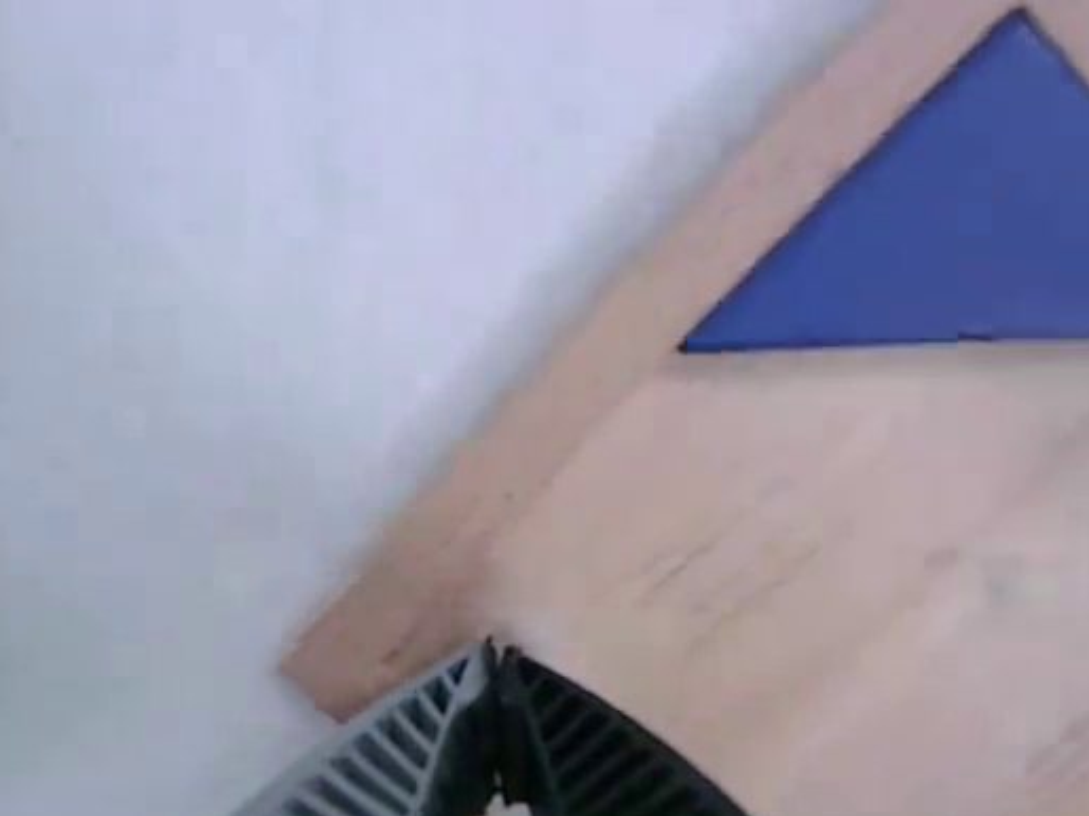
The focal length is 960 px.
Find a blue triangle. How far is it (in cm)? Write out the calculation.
Position in the image: (997, 223)
Edge pixels: (946, 77), (957, 341)
Apparent size = √((957 - 946)² + (341 - 77)²) = 264 px
Real size ≈ 2.8 cm
Depth = focal length × real size / apparent size = 960 × 2.8 / 264 = 10.2 cm
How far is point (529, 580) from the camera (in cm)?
12.3
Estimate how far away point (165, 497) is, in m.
0.110
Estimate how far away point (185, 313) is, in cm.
10.3
